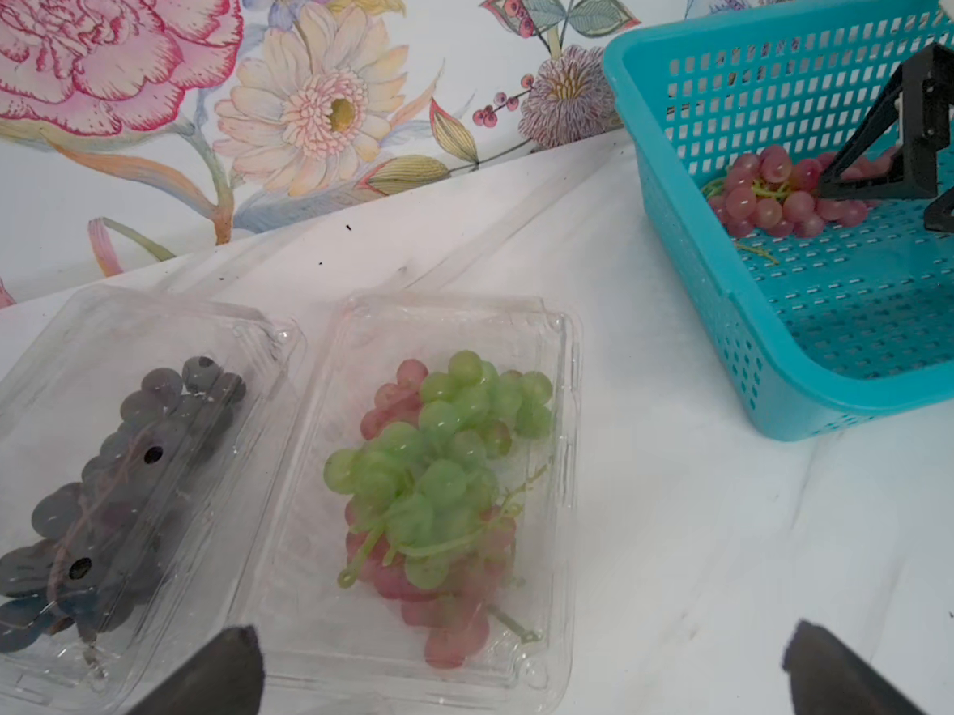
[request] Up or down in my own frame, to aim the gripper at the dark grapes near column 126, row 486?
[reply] It's down in the gripper's frame.
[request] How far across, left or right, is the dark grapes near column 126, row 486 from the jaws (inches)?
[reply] Around 7.2 inches to the left.
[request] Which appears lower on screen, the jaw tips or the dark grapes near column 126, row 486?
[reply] The jaw tips are lower in the picture.
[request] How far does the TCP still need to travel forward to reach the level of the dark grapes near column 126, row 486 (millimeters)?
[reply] 134 millimeters from the fingertips.
